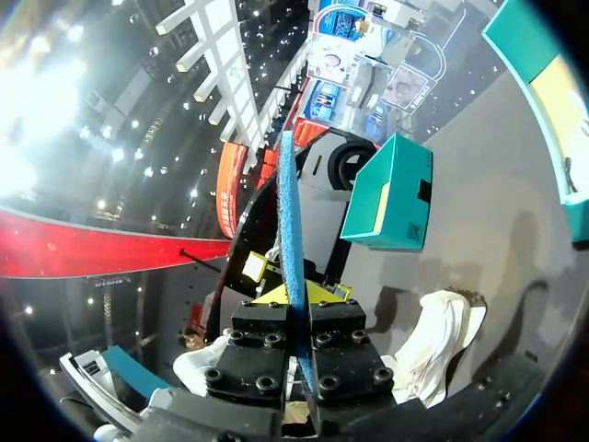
The photo places the spot at pixel (236, 77) at a depth of 19.0 feet.
The 3D distance between the insole @ (286, 221) and the spot at pixel (270, 144) comes to 25.8 feet.
Along the camera's viewing axis, the insole @ (286, 221) is 0.3 feet out.
